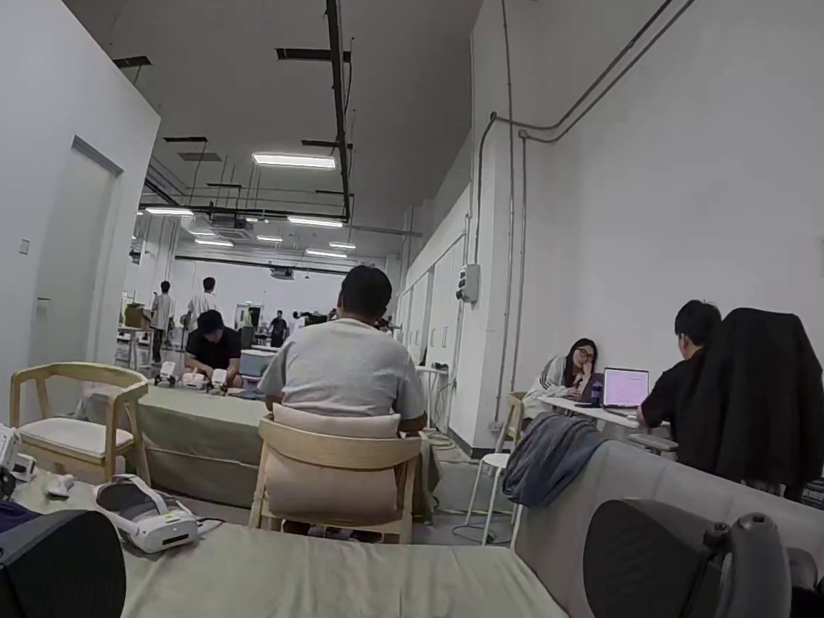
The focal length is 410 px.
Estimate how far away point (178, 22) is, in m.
4.778
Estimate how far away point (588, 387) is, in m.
2.125
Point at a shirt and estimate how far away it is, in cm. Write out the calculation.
Pixel: (345, 370)
Opposite edges: (270, 364), (415, 370)
Span in the image = √((415 - 270)² + (370 - 364)²) = 145 px
Physical span ≈ 50.8 cm
Distance from the camera = focal length × physical span / span in the image = 410 × 50.8 / 145 = 143.6 cm
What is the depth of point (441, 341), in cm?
532.6
